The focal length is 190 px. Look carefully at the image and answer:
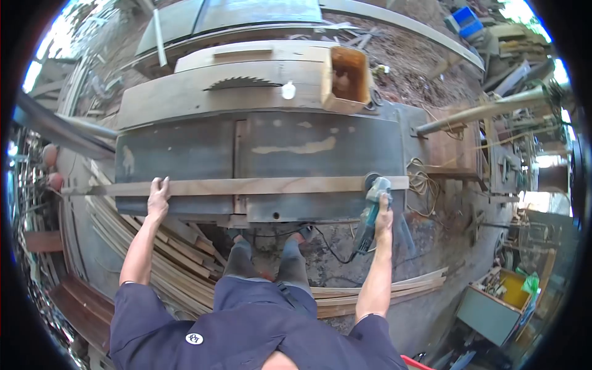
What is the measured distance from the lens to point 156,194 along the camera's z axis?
487mm

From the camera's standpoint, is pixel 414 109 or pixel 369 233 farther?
pixel 414 109

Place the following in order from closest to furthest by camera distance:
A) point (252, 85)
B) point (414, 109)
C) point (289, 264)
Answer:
point (252, 85) < point (289, 264) < point (414, 109)

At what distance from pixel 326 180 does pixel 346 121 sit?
22.5 cm

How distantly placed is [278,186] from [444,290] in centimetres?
249.2

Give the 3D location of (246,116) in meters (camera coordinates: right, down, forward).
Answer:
(-0.166, -0.222, 0.587)

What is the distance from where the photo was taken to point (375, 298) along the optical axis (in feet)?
1.280

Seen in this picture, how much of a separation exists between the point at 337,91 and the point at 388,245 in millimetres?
505

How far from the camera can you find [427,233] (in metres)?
1.526

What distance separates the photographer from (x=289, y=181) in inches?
23.35

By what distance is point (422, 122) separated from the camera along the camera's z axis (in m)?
1.504

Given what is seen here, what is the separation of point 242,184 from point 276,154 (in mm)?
146

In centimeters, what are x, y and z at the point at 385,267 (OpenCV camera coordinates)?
(23.9, 22.8, 43.8)

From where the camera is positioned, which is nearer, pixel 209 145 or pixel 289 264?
pixel 209 145

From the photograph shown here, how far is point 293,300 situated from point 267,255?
0.906 m

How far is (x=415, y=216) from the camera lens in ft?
4.904

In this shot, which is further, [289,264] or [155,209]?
[289,264]

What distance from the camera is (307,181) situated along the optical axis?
59.4 cm

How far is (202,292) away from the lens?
121.3 cm

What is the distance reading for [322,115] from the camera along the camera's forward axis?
62.1 cm

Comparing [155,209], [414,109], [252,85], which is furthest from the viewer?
[414,109]

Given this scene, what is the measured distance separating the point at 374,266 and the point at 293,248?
0.786m

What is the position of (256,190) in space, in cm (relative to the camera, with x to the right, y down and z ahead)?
(-12.7, 2.1, 58.7)
